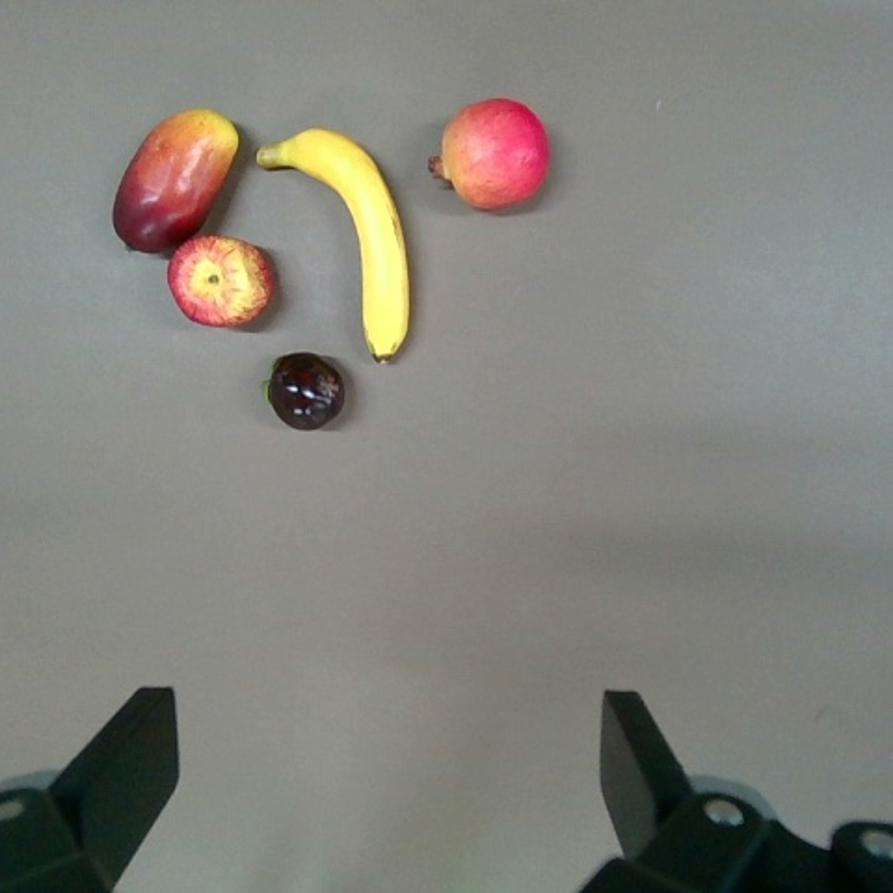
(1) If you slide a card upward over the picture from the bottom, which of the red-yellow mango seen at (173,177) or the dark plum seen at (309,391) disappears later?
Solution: the red-yellow mango
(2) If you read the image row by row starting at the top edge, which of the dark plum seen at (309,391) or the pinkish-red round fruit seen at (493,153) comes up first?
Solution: the pinkish-red round fruit
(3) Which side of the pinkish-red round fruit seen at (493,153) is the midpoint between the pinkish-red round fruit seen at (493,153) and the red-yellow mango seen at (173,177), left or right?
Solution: left
